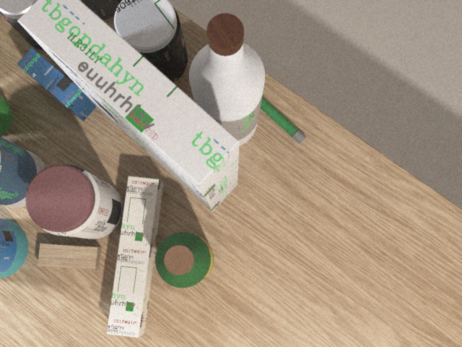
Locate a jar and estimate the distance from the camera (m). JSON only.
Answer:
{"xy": [73, 202], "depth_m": 0.586}

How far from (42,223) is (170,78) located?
10.07 inches

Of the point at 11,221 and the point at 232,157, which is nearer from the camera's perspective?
the point at 232,157

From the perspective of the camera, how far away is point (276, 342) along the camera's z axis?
2.342 feet

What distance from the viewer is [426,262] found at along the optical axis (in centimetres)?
72.7

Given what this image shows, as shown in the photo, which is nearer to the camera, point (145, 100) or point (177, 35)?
point (145, 100)

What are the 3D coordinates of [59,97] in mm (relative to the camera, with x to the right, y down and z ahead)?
(-205, -90, 684)

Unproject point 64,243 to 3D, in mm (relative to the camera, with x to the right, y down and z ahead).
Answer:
(-213, 89, 733)

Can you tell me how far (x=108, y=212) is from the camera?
2.147 ft

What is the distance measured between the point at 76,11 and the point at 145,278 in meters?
0.331

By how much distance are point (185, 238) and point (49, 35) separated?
256 mm

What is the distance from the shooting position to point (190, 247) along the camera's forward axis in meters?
0.607

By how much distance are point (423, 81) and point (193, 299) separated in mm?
1005

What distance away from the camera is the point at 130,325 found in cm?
67.1

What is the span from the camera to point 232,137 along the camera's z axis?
46.0 cm

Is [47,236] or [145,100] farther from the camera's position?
[47,236]

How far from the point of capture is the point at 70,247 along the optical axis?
2.329 feet

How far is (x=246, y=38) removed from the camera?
1.488m
